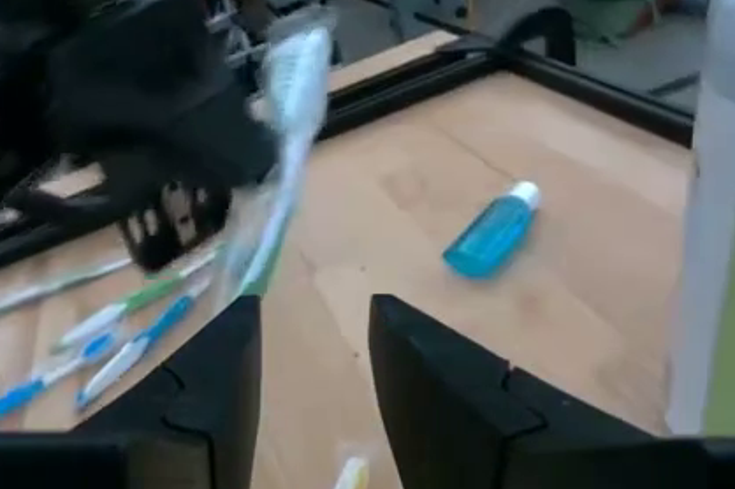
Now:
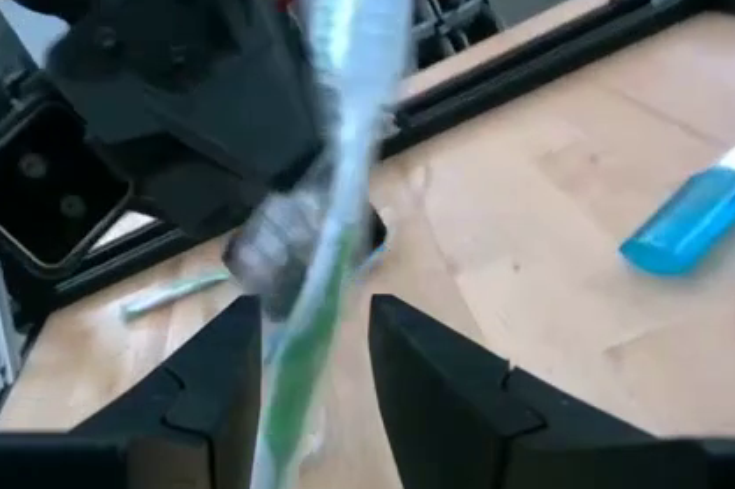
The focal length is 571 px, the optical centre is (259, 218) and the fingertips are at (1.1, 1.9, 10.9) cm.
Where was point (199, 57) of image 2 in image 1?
[167, 77]
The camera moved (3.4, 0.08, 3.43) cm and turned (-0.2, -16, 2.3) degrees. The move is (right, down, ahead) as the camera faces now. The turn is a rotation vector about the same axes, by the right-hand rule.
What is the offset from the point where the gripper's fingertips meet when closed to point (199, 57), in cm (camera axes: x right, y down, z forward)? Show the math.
Match in image 1: (167, 77)
Lens distortion: small
Without the rotation = (167, 77) rotated by (0.2, 16, -2.3) degrees = (322, 76)
Shift in x = 322 - 199 = 123 px
Pixels from centre = 322 - 259 = 63 px
Depth = (focal length * move right - pixels from centre * move ahead) / shift = (571 * 3.4 - 63 * 3.43) / 123 = (1941.4 - 216.09) / 123 = 1725.31 / 123 = 14.0 cm
Right of the camera = (x - centre x) * depth / focal length = (199 - 259) * 14.0 / 571 = -1.5 cm
Down from the camera = (y - centre y) * depth / focal length = (57 - 218) * 14.0 / 571 = -3.9 cm
From the fingertips = (right, down, depth) - fingertips = (-1.5, -3.9, 14.0) - (1.1, 1.9, 10.9) = (-2.6, -5.8, 3.1) cm
Would closing now pinch that exact spot? no
